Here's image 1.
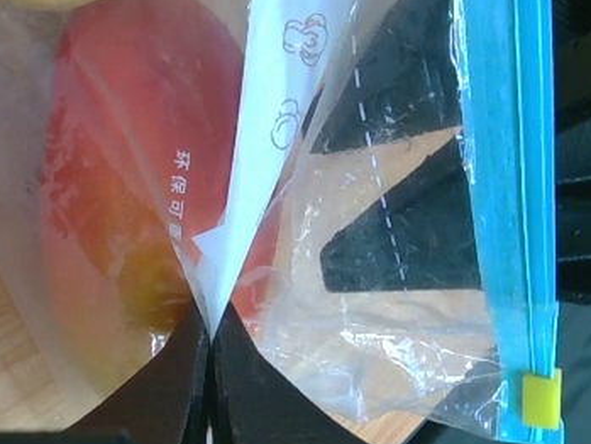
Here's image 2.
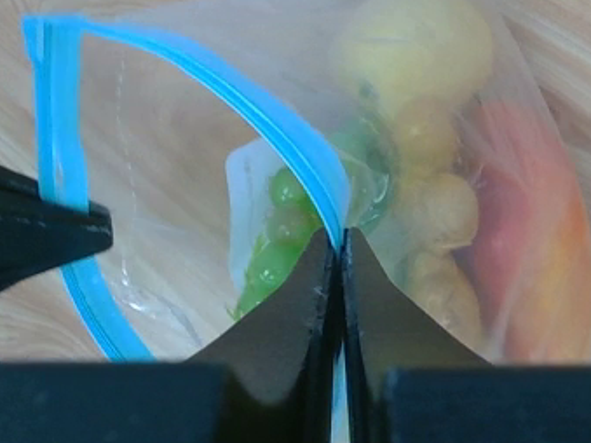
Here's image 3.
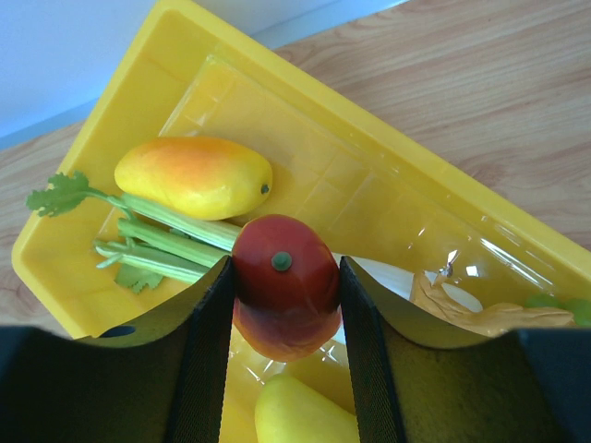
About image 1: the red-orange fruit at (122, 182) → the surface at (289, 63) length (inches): 1.7
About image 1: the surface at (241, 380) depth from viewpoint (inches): 3.9
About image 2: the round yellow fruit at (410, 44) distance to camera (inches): 11.0
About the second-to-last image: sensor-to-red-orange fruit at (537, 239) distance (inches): 10.8
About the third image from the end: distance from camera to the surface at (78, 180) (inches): 5.4
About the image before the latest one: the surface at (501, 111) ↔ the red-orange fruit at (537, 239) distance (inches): 2.2
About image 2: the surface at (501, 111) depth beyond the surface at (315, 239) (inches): 5.6
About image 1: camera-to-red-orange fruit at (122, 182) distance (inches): 5.2
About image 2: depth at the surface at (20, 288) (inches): 14.6
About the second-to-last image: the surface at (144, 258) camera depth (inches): 13.7
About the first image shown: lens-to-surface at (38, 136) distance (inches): 6.5
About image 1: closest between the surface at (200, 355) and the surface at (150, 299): surface at (200, 355)
